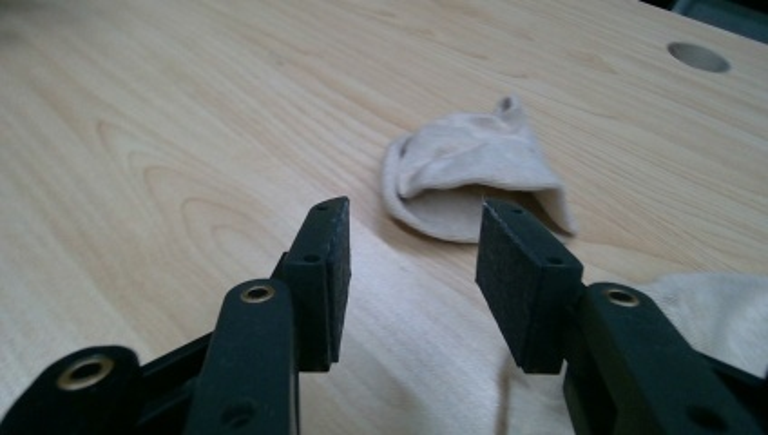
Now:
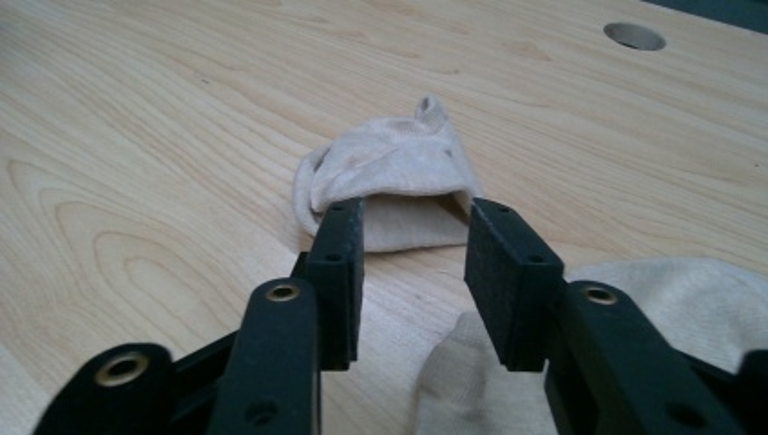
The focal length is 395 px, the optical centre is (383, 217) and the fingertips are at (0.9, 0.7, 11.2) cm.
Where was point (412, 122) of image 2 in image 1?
[493, 119]
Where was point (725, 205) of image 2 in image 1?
out of view
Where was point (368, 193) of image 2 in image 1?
[463, 182]
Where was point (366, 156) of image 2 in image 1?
[454, 148]
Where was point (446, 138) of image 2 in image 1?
[526, 138]
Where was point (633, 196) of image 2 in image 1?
[705, 213]
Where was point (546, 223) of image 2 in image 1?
[620, 231]
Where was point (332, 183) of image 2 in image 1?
[423, 171]
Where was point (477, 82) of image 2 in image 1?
[545, 88]
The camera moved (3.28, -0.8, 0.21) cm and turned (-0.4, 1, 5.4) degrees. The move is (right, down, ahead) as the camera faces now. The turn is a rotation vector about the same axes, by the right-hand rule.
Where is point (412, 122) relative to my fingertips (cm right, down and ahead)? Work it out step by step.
Match in image 1: (493, 119)
Lens distortion: small
Corrected for the turn = (493, 119) rotated by (0.4, -1, -5.4) degrees = (476, 107)
Disparity in x = 476 - 412 = 64 px
Pixels from centre = 476 - 383 = 93 px
Depth = (focal length * move right - pixels from centre * move ahead) / disparity = (395 * 3.28 - 93 * 0.21) / 64 = (1295.6 - 19.53) / 64 = 1276.07 / 64 = 19.9 cm
Right of the camera = (x - centre x) * depth / focal length = (412 - 383) * 19.9 / 395 = 1.5 cm
Down from the camera = (y - centre y) * depth / focal length = (122 - 217) * 19.9 / 395 = -4.8 cm
From the fingertips = (right, down, depth) - fingertips = (1.5, -4.8, 19.9) - (0.9, 0.7, 11.2) = (0.6, -5.5, 8.7) cm
Between the fingers? no
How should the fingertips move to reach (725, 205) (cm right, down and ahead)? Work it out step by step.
Match in image 1: out of view, so can't triangulate
Estimated depth ~ 20.5 cm
Right of the camera ~ 18.0 cm
Down from the camera ~ -0.6 cm
From the fingertips = (right, down, depth) - fingertips = (18.0, -0.6, 20.5) - (0.9, 0.7, 11.2) = (17.1, -1.3, 9.3) cm
Between the fingers? no
